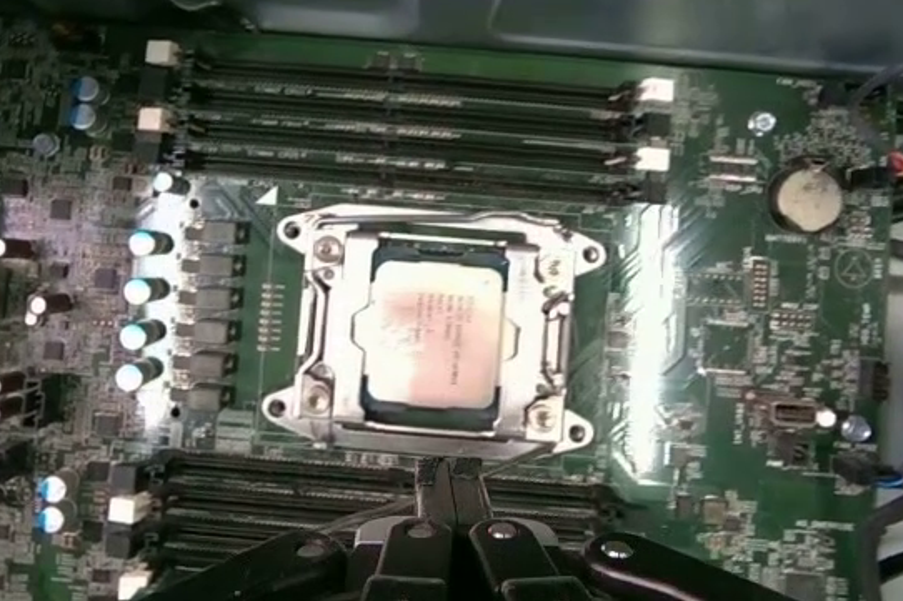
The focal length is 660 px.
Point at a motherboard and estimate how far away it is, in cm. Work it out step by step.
Pixel: (305, 267)
Edge pixels: (2, 316), (883, 332)
Size in pixels = sqrt((883 - 2)^2 + (332 - 316)^2) = 881 px
True size ≈ 28.4 cm
Depth = focal length * true size / size in pixels = 660 * 28.4 / 881 = 21.3 cm
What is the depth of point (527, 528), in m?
0.109
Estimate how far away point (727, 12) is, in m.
0.174
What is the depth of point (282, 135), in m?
0.211
